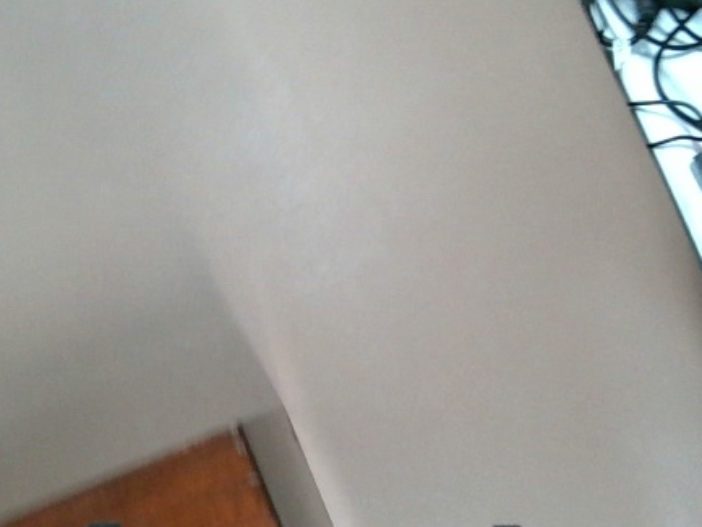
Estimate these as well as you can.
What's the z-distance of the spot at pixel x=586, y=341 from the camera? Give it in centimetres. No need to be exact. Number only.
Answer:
49
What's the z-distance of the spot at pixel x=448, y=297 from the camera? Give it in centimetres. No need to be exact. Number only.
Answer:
50
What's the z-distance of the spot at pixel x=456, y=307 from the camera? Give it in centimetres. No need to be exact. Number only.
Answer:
50
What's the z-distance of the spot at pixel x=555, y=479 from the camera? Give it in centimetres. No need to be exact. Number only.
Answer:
47
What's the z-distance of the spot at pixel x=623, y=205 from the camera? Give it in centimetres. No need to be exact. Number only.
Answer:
52
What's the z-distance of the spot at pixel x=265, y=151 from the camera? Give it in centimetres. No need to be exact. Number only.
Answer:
52
